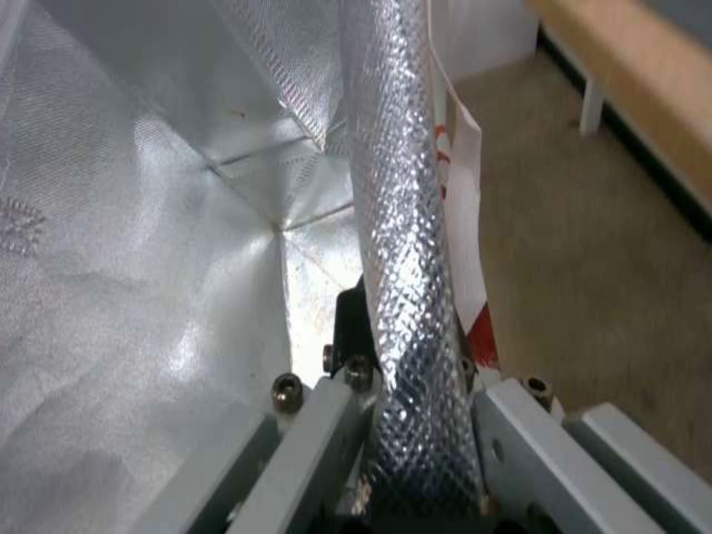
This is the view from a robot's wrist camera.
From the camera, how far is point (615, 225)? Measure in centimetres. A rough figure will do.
97 cm
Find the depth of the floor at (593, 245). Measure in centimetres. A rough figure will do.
95 cm
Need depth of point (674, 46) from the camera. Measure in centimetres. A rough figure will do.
19 cm
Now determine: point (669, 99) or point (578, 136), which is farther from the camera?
point (578, 136)
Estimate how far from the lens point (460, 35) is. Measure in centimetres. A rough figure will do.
140 cm
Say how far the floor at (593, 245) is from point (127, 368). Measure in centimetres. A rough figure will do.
107 cm
